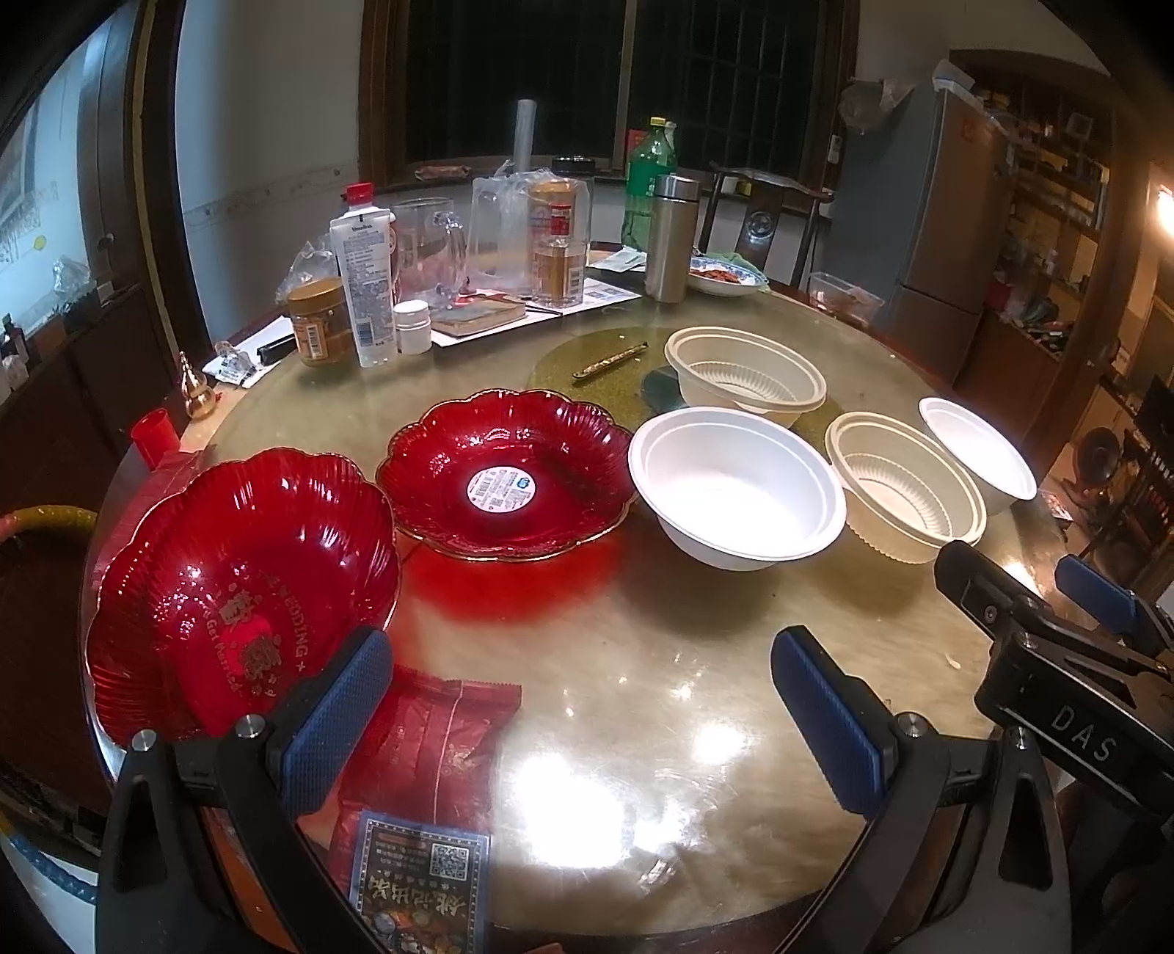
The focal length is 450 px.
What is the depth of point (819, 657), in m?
0.088
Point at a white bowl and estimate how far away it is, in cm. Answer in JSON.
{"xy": [738, 489], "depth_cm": 28.7}
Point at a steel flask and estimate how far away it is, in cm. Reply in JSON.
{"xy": [672, 239], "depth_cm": 53.3}
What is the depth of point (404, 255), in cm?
43.4
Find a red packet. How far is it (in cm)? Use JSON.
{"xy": [419, 793], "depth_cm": 15.7}
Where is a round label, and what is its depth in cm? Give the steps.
Position in the image: (507, 481)
Endpoints: (467, 489), (535, 489)
Apparent span = 535 - 467 = 68 px
True span ≈ 4.3 cm
Distance = focal length * true span / apparent span = 450 * 4.3 / 68 = 28.5 cm
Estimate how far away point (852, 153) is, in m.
1.154
